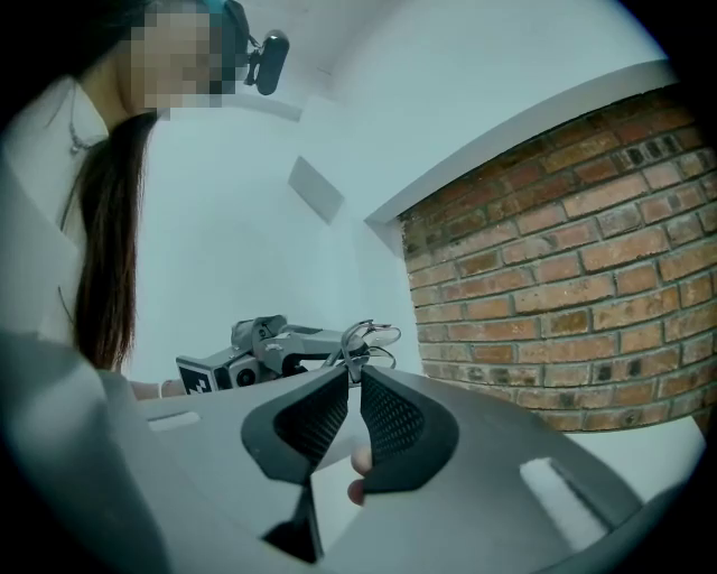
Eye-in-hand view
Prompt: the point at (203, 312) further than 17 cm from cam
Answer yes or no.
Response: yes

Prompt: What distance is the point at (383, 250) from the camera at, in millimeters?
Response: That's 565 mm.

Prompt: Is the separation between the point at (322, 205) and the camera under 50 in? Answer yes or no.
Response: yes

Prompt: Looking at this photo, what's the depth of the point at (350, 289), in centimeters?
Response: Approximately 52 cm.

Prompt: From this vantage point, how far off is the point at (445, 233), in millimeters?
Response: It's 465 mm away.

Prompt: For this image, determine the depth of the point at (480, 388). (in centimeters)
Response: Looks like 35 cm.

